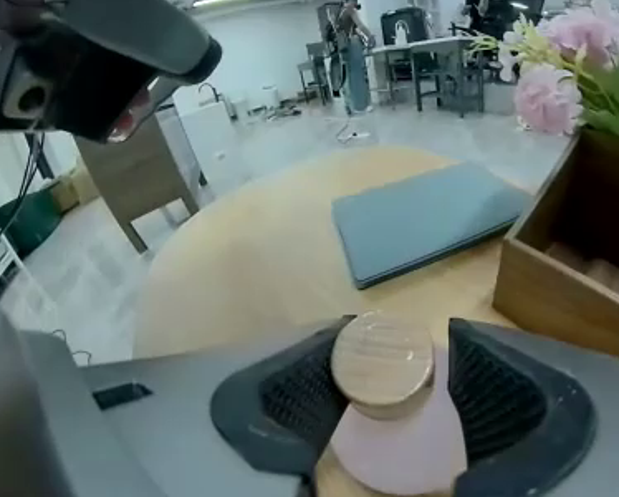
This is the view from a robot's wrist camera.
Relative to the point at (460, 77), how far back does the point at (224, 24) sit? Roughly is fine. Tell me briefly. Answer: That's about 2.6 m.
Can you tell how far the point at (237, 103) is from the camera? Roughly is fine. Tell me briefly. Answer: About 5.1 m.
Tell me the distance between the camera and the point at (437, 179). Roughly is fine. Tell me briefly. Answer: Looks like 0.3 m.
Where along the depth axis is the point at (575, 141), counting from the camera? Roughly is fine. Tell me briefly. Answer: Estimated at 0.1 m.
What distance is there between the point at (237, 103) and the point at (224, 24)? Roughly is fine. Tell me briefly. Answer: Just about 1.9 m.
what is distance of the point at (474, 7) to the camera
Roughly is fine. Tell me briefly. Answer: Roughly 1.6 m.
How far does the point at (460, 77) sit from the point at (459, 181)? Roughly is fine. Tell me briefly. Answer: Around 2.5 m.
